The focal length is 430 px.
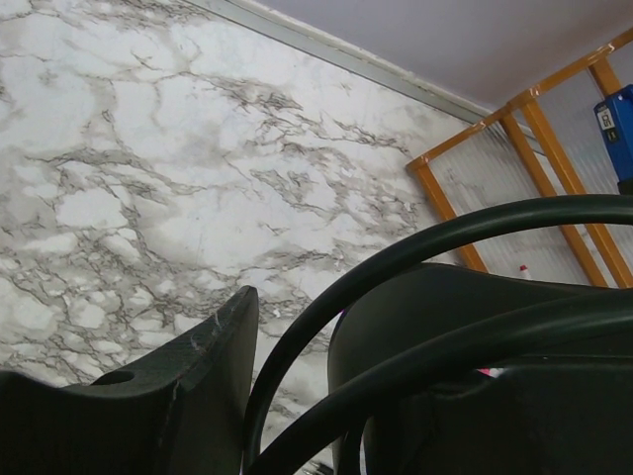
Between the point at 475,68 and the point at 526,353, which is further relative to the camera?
the point at 475,68

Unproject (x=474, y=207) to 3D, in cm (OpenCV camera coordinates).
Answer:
(20.7, -3.9, 55.4)

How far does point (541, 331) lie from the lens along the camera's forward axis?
66mm

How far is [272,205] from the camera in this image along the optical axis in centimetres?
46.5

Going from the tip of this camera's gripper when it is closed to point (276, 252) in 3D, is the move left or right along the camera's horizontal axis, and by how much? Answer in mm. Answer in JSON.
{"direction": "left", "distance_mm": 40}

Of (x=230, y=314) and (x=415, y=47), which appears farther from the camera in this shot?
(x=415, y=47)

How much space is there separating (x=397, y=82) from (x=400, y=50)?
3.8 cm

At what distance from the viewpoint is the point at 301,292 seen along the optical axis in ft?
1.50

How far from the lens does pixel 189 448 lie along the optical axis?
2.71 inches

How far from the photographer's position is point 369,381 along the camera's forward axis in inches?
2.80

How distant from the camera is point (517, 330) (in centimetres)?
6.6

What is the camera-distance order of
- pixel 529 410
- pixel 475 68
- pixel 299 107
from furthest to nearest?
1. pixel 475 68
2. pixel 299 107
3. pixel 529 410

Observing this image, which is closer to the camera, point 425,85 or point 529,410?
point 529,410

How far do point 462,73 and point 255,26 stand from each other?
0.877 feet

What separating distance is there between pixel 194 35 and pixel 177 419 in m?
0.49

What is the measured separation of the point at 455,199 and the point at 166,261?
1.165 ft

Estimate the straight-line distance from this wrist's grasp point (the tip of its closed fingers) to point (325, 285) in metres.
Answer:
0.32

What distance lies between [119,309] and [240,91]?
26.0 cm

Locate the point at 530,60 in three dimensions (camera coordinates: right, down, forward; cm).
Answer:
(25.6, -21.1, 50.2)

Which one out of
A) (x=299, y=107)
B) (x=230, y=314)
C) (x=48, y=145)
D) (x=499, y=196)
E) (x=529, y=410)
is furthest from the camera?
(x=499, y=196)

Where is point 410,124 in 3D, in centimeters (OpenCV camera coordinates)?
(12.2, -14.5, 54.5)

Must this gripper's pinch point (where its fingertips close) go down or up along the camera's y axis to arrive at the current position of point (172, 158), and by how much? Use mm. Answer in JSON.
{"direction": "up", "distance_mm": 100}

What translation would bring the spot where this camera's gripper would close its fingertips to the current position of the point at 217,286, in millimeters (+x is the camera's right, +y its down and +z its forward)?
(-97, 28, 282)

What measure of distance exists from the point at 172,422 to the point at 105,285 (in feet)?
1.25

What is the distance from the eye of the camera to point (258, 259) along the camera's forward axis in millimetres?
450

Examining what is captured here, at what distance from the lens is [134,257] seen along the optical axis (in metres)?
0.41

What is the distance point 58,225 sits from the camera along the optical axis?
15.54 inches
